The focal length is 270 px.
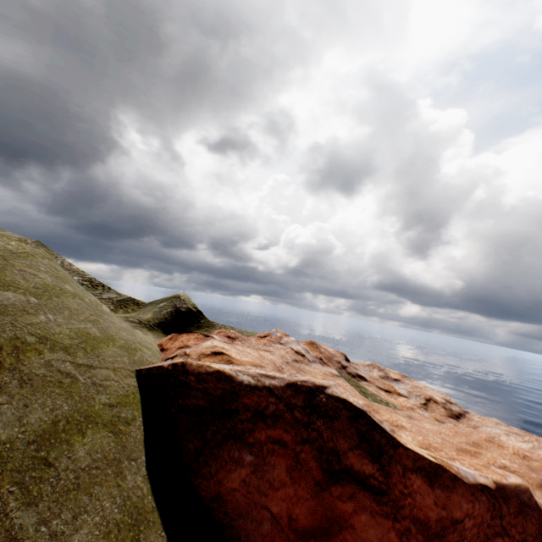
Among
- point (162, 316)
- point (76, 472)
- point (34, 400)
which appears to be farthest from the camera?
point (162, 316)

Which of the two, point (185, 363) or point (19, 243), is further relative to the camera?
point (19, 243)

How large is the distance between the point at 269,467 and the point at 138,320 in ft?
76.1

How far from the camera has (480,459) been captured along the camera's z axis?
60.4 ft

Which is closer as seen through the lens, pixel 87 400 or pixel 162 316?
pixel 87 400

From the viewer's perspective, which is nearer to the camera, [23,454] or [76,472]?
[23,454]

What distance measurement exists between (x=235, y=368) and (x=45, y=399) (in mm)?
7744

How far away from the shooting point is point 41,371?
33.0 ft

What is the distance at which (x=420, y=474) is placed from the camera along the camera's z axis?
11469 mm

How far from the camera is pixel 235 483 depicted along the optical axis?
1114 cm

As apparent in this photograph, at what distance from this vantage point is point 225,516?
1070 centimetres

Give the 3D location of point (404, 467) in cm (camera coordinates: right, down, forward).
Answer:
(571, 842, 1159)

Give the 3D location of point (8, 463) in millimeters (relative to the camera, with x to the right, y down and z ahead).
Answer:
(-7394, 5435, 7645)

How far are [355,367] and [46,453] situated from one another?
29668mm

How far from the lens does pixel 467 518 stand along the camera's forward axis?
11125 mm

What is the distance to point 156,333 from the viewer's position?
28969mm

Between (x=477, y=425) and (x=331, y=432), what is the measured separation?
1073 inches

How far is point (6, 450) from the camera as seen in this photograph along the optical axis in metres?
7.80

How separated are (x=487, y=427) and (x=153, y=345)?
34457 millimetres

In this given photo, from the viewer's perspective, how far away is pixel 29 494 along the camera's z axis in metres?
7.48

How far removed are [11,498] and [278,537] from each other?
9056 mm

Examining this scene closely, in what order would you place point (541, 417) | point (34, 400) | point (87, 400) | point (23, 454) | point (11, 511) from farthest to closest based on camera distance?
point (541, 417), point (87, 400), point (34, 400), point (23, 454), point (11, 511)

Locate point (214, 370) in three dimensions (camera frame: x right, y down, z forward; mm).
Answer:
(-2796, 4940, 13453)
